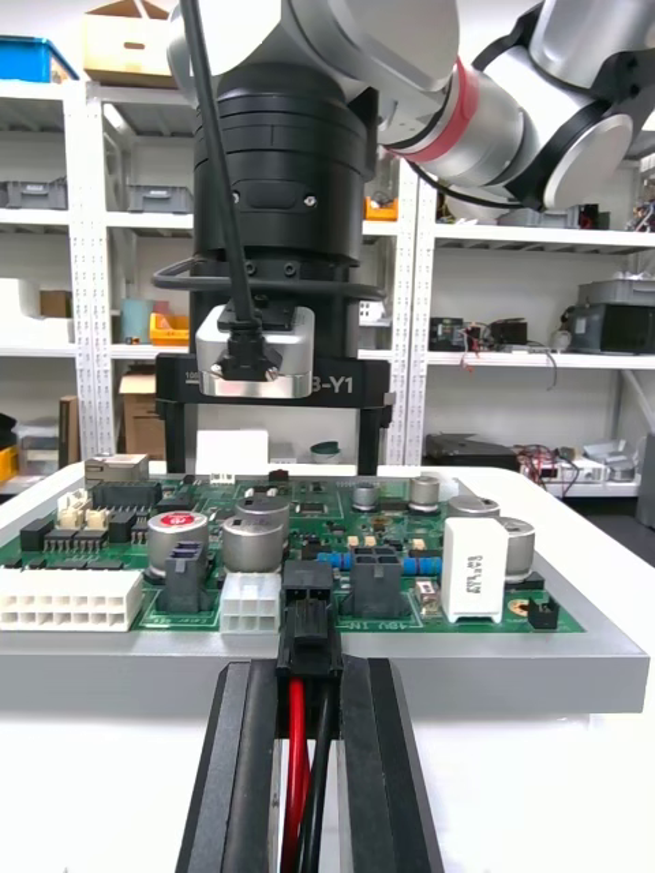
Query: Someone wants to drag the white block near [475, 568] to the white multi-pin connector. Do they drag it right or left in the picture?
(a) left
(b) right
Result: a
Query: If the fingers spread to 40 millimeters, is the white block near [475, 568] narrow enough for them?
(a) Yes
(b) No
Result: a
